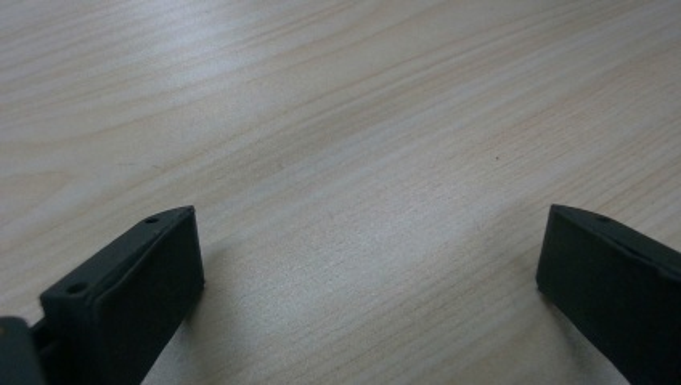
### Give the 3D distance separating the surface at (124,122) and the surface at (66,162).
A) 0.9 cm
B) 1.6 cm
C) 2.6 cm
C)

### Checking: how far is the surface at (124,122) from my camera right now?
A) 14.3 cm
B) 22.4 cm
A)

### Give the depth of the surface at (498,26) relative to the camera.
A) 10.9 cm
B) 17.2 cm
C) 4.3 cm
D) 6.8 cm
B)

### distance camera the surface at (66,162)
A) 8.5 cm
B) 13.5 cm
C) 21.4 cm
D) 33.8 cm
B)

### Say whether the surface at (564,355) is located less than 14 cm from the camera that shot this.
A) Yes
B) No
A)

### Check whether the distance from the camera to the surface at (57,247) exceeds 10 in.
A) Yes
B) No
B)

